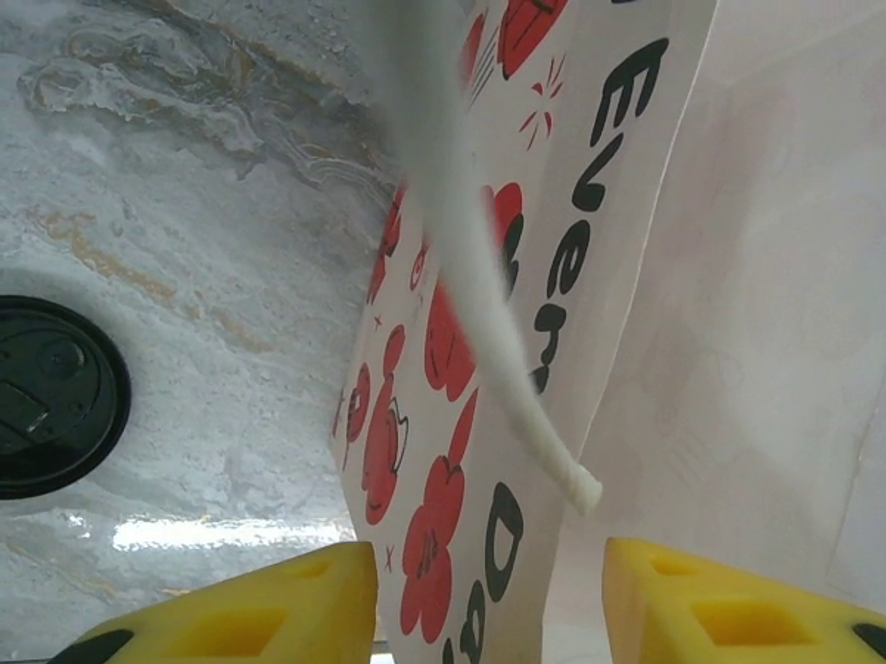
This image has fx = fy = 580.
Should the black lid go left or right if it is to be horizontally centred in this photo?
Answer: right
If the red-printed paper bag at (578,87) stays put, must the gripper move to the right to align with it? (yes/no)
Answer: yes
If the red-printed paper bag at (578,87) stays put, does the black lid need a nudge closer to the camera or farther from the camera to meet it?
Answer: closer
Direction in the image for moving the black lid to the red-printed paper bag at (578,87)? Answer up or down.
Answer: up
